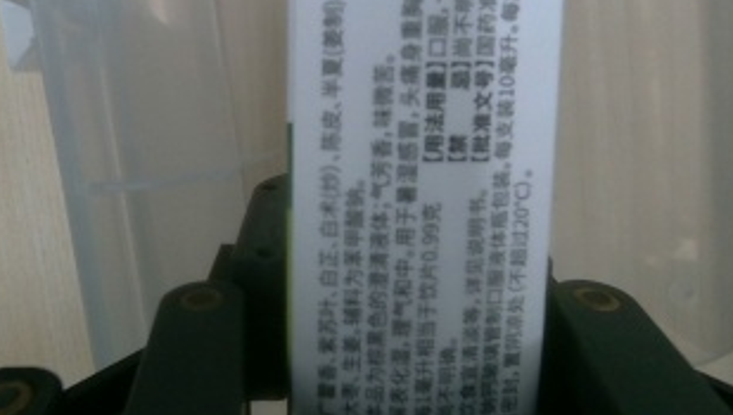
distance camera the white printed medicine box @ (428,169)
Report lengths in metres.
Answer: ~0.062 metres
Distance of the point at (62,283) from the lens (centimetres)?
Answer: ~17.4 centimetres
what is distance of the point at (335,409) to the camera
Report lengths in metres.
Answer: ~0.067 metres
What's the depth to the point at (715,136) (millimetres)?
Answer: ~184 millimetres
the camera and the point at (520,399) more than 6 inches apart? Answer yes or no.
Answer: no
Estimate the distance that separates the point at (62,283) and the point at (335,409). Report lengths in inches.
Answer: ~5.9 inches
